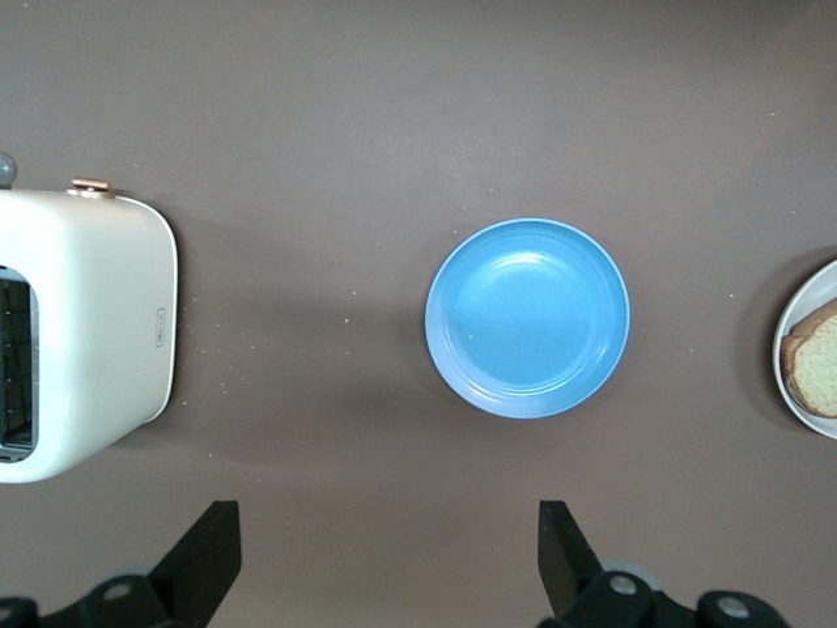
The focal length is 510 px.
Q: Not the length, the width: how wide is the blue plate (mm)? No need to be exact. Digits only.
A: 198
